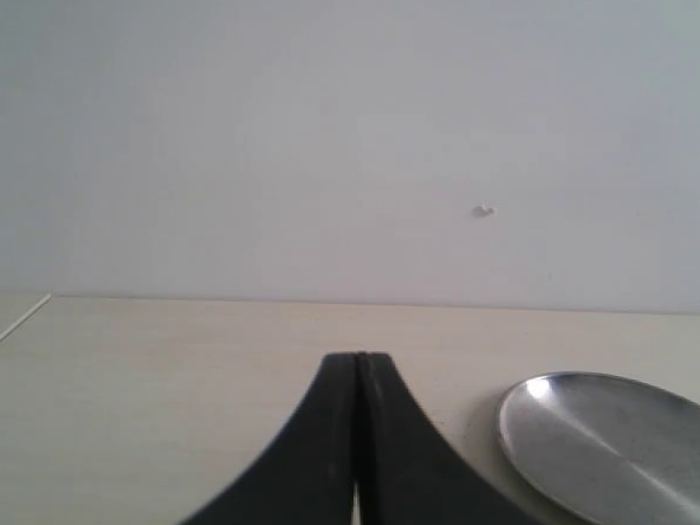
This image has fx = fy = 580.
what's the real distance point (x=193, y=273) to point (x=496, y=370)
[centimeters] Just the number.
=> 36.5
Find the depth of point (x=151, y=159). [centimeters] Just the number.
=> 64.1
Distance, point (x=151, y=159) to point (x=258, y=182) (centimeters)? Just the number.
=> 11.8
Compute the depth of point (x=311, y=471) in camera coordinates. [centimeters] Just the number.
=> 7.6
